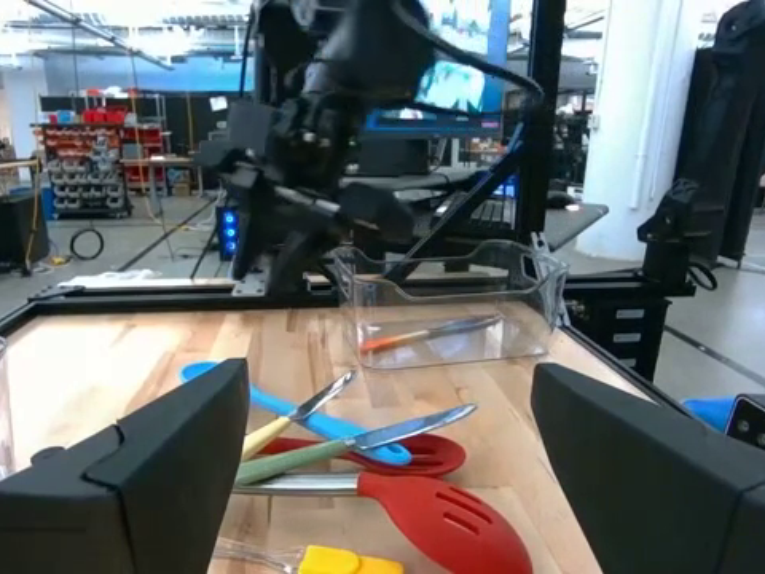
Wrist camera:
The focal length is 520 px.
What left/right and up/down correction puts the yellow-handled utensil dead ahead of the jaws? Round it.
Left by 8 centimeters / down by 18 centimeters.
